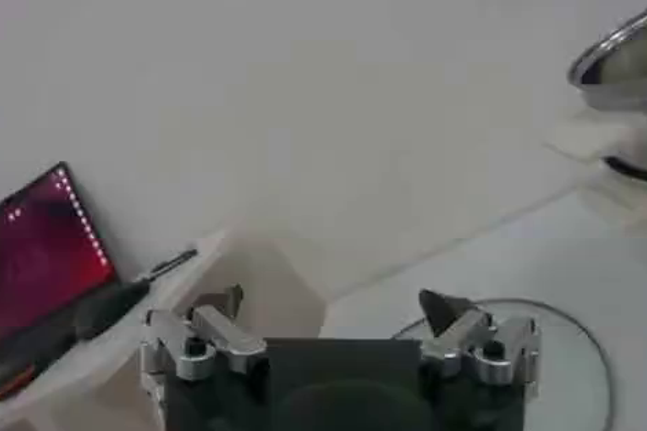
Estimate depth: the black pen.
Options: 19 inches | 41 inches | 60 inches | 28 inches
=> 28 inches
